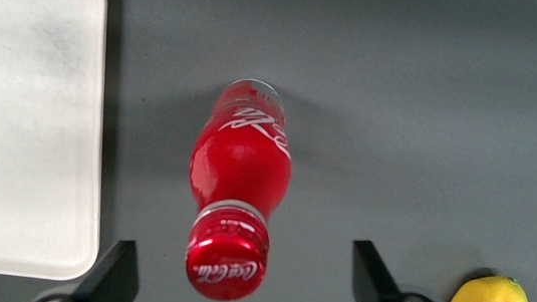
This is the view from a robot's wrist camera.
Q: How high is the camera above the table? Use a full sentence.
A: The lens's height over the table is 28.6 cm.
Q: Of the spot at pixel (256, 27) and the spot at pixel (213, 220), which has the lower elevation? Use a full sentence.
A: Of the spot at pixel (256, 27) and the spot at pixel (213, 220), the spot at pixel (256, 27) is lower.
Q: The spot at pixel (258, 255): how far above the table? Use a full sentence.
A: Relative to the table, the height of the spot at pixel (258, 255) is 18.0 cm.
